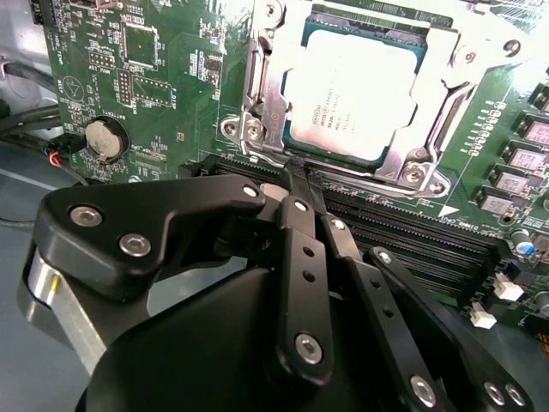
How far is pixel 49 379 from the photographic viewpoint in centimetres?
12.0

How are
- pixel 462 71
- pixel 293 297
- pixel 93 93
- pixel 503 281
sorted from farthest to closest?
1. pixel 93 93
2. pixel 503 281
3. pixel 462 71
4. pixel 293 297

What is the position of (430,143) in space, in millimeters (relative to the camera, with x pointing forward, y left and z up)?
(131, -61, 23)

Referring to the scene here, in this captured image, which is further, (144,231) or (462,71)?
(462,71)

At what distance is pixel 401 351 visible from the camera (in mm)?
72

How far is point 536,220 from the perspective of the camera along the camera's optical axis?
13.9cm

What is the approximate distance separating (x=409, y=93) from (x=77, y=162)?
0.18m

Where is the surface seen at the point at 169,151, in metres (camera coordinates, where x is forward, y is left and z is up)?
(0.173, 0.053, 0.027)

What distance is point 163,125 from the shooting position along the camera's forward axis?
0.543 feet

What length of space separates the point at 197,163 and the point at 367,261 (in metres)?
0.09

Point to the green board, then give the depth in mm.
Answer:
[171, 78], 151 mm

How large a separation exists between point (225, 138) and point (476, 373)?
0.13 m

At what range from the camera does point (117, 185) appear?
3.27 inches

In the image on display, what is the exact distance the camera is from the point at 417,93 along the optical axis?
12.1cm

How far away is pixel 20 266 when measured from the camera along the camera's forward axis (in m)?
0.15

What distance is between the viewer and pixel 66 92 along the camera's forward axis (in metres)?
0.17

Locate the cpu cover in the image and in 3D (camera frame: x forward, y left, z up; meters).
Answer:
(446,78), at (0.117, -0.060, 0.044)

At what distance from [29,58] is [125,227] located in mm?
174

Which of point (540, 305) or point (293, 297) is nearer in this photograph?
point (293, 297)
